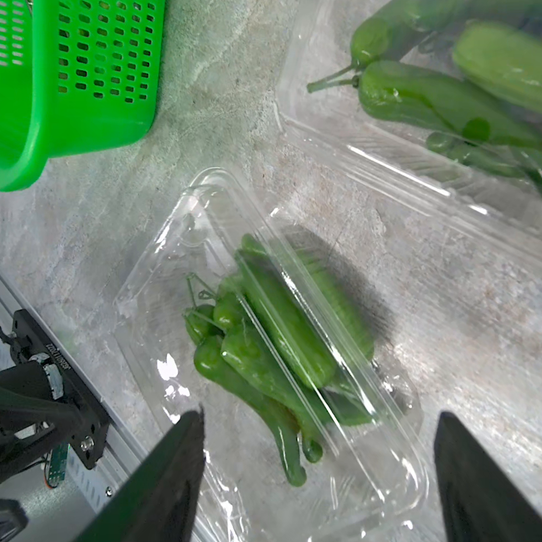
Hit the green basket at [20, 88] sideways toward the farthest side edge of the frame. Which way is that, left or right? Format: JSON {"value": "right"}
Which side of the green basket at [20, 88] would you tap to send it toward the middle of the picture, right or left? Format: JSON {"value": "left"}
